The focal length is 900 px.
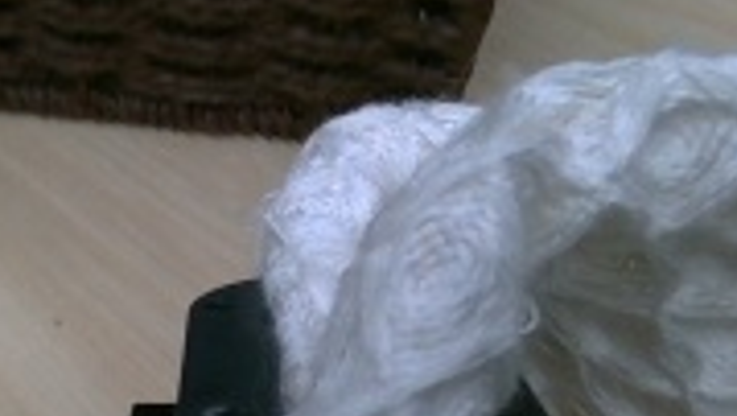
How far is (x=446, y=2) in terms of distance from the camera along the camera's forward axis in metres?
0.19

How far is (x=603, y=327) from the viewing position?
0.330 feet

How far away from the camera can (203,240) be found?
0.637ft

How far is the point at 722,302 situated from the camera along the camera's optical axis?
94 millimetres

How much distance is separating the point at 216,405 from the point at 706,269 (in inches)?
1.93

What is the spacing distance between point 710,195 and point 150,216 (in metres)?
0.14

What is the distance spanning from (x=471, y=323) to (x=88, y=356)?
0.401ft

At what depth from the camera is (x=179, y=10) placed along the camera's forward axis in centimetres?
19.0

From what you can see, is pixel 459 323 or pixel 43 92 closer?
pixel 459 323

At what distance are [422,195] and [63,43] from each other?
5.59 inches

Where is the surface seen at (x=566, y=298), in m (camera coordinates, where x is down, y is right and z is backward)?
(0.010, 0.021, -0.100)

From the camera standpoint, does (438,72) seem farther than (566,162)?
Yes

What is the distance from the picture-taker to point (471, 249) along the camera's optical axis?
0.07 metres

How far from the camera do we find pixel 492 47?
9.78 inches

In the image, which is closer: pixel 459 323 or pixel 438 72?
pixel 459 323

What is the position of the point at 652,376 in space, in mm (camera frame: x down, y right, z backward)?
(19, 31, -102)

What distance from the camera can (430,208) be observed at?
0.246 feet

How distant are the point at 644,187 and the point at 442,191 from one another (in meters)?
0.02

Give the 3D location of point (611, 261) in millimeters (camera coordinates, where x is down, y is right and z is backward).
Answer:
(5, 23, -92)

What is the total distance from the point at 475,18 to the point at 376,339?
134 millimetres

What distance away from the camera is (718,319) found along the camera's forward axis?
0.313ft
